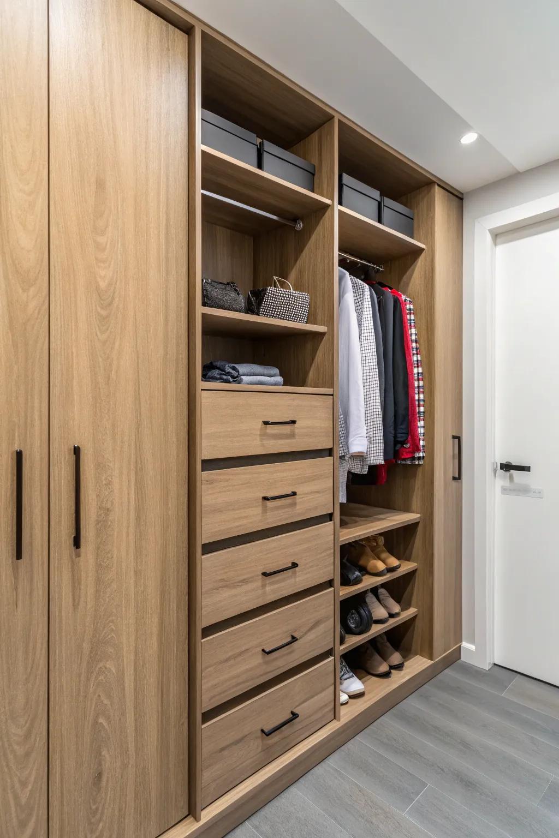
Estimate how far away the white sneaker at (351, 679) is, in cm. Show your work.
Opposite edges: (339, 662), (364, 693)
Real size parallel to the image plane ≈ 17.0 cm
Size in pixels = √((364 − 339)² + (693 − 662)²) = 40 px
Focal length ≈ 470 px
Distance = focal length × real size ÷ size in pixels = 470 × 17.0 ÷ 40 = 199.8 cm
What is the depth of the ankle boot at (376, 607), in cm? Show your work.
Opposite edges: (370, 591), (382, 623)
Real size parallel to the image plane ≈ 16.1 cm
Size in pixels = √((382 − 370)² + (623 − 591)²) = 34 px
Distance = focal length × real size ÷ size in pixels = 470 × 16.1 ÷ 34 = 222.6 cm
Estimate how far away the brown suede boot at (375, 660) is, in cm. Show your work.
Opposite edges: (360, 646), (387, 677)
Real size parallel to the image plane ≈ 19.3 cm
Size in pixels = √((387 − 360)² + (677 − 646)²) = 41 px
Distance = focal length × real size ÷ size in pixels = 470 × 19.3 ÷ 41 = 221.2 cm
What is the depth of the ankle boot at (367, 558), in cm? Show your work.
Opposite edges: (350, 544), (379, 576)
Real size parallel to the image plane ≈ 20.7 cm
Size in pixels = √((379 − 350)² + (576 − 544)²) = 43 px
Distance = focal length × real size ÷ size in pixels = 470 × 20.7 ÷ 43 = 226.3 cm
